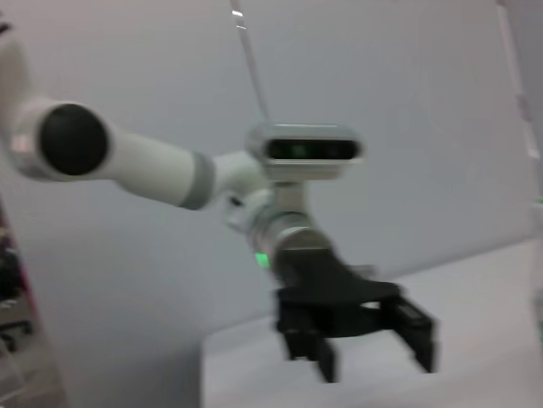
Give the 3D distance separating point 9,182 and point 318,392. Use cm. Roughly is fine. roughly 54 cm
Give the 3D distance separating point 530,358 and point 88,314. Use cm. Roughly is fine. roughly 61 cm
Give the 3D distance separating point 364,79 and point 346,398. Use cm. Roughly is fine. roughly 50 cm
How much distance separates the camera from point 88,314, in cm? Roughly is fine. roughly 89 cm
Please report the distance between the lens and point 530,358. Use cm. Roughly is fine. roughly 57 cm
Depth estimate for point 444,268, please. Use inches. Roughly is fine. roughly 36 in
